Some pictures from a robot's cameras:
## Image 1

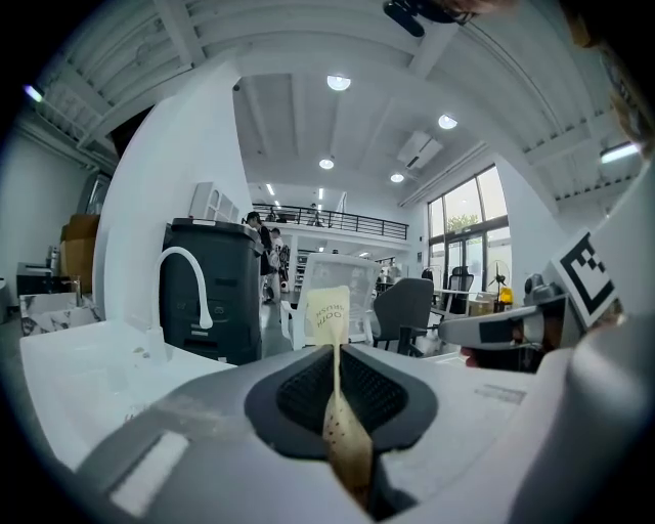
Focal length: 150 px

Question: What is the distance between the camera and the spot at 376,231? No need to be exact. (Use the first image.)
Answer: 19 ft

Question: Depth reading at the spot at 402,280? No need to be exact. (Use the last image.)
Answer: 3 ft

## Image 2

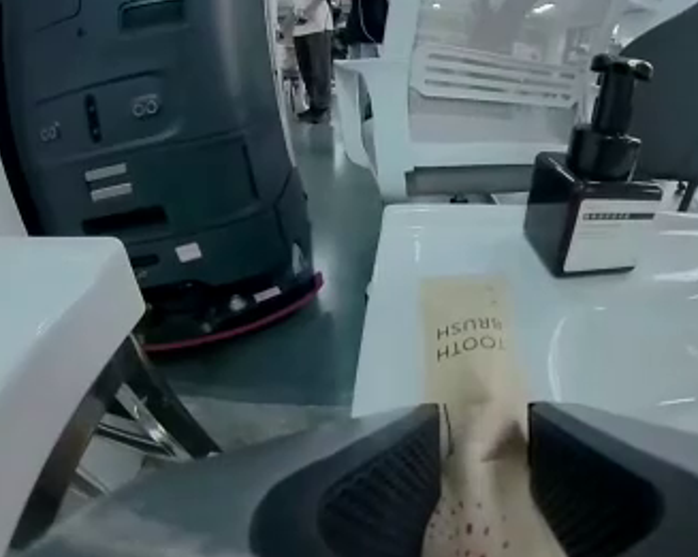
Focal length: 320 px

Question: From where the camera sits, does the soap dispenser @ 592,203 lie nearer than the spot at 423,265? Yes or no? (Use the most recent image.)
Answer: yes

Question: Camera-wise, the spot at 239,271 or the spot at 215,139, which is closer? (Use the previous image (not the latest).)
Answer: the spot at 239,271

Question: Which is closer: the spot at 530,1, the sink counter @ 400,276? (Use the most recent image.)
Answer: the sink counter @ 400,276

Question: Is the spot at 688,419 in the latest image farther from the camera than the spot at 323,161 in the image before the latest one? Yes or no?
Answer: no

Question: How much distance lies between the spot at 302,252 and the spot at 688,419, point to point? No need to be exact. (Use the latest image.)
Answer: 3 ft

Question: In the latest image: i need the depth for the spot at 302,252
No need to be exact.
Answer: 3 ft

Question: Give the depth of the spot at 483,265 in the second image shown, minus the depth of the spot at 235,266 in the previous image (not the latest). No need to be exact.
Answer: -2 ft

